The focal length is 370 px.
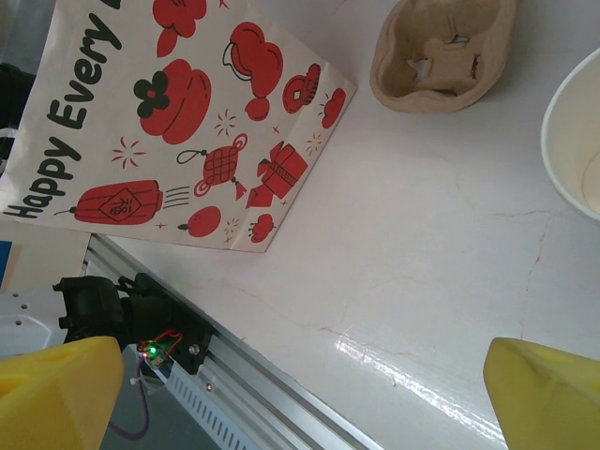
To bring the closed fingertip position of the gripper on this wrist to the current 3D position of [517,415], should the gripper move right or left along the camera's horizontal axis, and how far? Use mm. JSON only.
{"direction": "right", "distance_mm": 48}

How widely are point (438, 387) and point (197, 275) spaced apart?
0.335m

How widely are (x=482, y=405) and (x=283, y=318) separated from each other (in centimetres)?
20.4

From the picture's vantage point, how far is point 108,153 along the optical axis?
0.824 ft

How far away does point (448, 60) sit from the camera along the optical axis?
31.7cm

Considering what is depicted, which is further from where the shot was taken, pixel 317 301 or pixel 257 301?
pixel 257 301

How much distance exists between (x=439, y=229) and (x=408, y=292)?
60mm

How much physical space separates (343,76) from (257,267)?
0.231m

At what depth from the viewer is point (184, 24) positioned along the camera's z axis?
0.239 metres

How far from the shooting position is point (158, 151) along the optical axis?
273 mm

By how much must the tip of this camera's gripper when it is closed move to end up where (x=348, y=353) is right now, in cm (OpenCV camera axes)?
(4.6, 8.8, 25.4)

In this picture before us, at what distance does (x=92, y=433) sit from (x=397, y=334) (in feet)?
0.909

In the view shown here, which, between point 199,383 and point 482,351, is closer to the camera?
point 482,351

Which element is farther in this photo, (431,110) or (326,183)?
(326,183)

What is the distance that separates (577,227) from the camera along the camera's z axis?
252 millimetres

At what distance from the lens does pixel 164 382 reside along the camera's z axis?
521mm

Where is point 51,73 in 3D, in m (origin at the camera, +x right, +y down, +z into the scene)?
(-0.139, -0.085, 0.205)

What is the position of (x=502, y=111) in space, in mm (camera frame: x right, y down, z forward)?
(164, -91, 292)

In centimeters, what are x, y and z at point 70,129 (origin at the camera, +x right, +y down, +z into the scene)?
(-14.2, -5.9, 22.7)

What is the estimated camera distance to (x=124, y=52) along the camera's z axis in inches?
8.82

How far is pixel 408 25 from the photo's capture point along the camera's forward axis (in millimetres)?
316

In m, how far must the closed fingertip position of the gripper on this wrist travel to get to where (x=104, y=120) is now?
0.217

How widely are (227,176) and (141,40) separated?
0.129 meters

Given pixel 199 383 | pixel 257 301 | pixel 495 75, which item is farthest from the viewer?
pixel 199 383

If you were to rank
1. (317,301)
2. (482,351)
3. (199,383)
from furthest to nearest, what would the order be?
(199,383), (317,301), (482,351)

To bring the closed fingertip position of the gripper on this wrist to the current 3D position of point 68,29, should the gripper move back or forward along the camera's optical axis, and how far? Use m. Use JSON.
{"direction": "forward", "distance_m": 0.107}

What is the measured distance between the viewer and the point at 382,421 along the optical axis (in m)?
0.319
